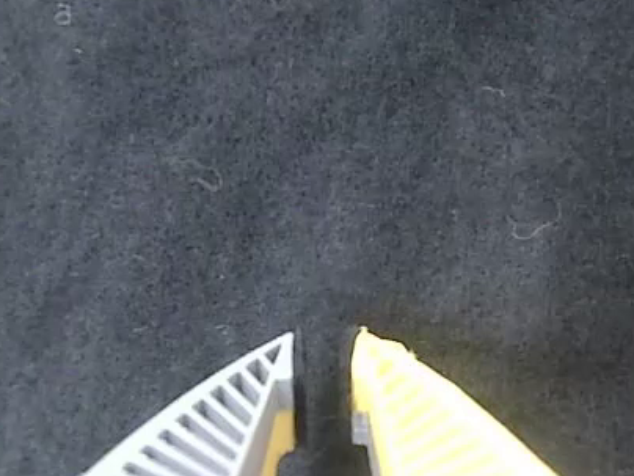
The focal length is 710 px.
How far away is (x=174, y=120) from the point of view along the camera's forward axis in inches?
5.84

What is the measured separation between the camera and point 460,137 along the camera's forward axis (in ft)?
0.471

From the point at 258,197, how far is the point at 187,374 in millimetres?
38

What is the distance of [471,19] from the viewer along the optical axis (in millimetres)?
146

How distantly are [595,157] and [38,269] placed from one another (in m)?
0.114

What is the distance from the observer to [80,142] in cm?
14.9

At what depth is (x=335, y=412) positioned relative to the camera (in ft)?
0.450

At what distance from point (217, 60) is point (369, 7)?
0.034 metres

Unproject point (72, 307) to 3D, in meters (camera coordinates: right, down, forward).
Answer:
(-0.049, 0.014, 0.145)

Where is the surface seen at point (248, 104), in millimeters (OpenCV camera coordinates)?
(-14, -28, 148)

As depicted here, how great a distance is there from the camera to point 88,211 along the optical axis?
5.80 inches

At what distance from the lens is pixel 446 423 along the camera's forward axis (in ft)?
0.333

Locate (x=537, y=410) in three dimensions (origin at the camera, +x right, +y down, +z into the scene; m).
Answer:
(0.042, 0.033, 0.136)

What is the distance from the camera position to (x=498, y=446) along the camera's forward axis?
0.310ft

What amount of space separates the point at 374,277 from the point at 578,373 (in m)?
0.043

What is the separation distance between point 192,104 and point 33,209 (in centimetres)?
3.9

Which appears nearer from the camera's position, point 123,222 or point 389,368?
point 389,368

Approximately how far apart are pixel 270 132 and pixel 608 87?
0.226 feet

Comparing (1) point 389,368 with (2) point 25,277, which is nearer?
(1) point 389,368

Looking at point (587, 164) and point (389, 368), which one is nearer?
point (389, 368)

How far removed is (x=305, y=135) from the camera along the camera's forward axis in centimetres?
14.6
